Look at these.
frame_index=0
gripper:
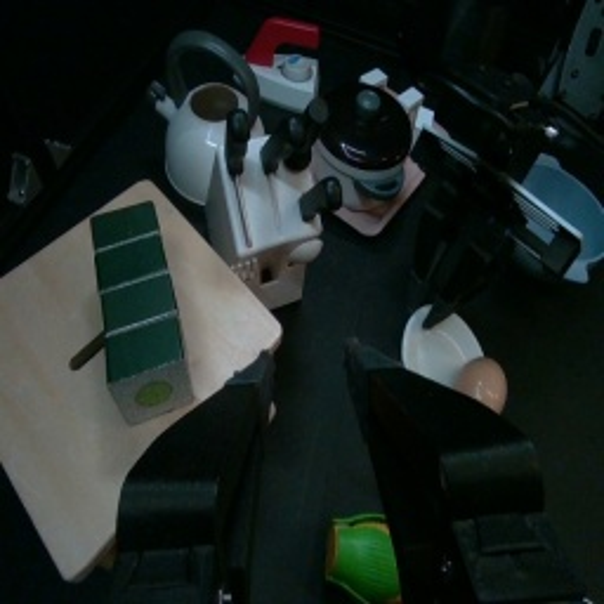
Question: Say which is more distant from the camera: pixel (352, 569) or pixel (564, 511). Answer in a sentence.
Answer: Of pixel (352, 569) and pixel (564, 511), the one with the larger depth is pixel (564, 511).

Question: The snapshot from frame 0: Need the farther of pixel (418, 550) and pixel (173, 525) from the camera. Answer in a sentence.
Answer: In terms of distance to the camera, between pixel (418, 550) and pixel (173, 525) the larger belongs to pixel (418, 550).

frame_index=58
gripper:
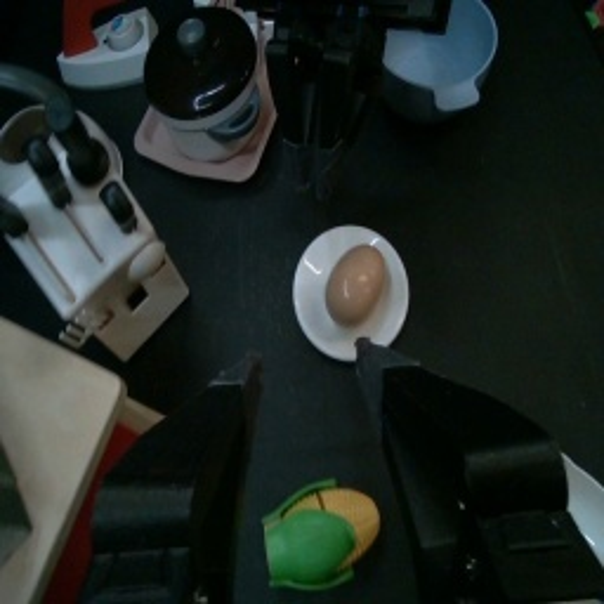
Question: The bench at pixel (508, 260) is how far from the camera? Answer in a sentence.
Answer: From where the picture was taken, the bench at pixel (508, 260) is about 32.0 cm away.

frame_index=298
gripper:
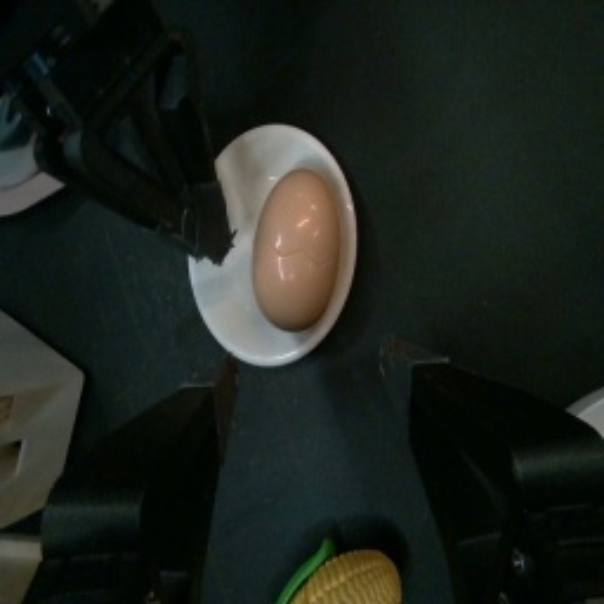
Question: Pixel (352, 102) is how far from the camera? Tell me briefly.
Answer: The depth at pixel (352, 102) is 20.7 cm.

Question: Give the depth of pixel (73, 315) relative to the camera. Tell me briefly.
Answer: The distance from the camera to pixel (73, 315) is 27.0 cm.

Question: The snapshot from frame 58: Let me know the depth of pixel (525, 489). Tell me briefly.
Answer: Looking through the camera, pixel (525, 489) is about 7.1 cm away.

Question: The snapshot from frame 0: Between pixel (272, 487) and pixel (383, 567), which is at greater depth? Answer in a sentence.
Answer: Of pixel (272, 487) and pixel (383, 567), the more distant from the viewpoint is pixel (272, 487).

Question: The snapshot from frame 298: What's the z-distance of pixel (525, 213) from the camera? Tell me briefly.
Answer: In camera coordinates, pixel (525, 213) has a depth of 18.2 cm.

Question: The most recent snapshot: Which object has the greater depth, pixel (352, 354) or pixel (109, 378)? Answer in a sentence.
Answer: Between pixel (352, 354) and pixel (109, 378), the object deeper in the scene is pixel (109, 378).

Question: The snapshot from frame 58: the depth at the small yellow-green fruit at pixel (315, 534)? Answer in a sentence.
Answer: The small yellow-green fruit at pixel (315, 534) lies at roughly 24.1 cm from the camera.

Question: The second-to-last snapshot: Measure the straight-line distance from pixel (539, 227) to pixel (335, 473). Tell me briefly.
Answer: As the crow flies, pixel (539, 227) to pixel (335, 473) is 24.4 cm.

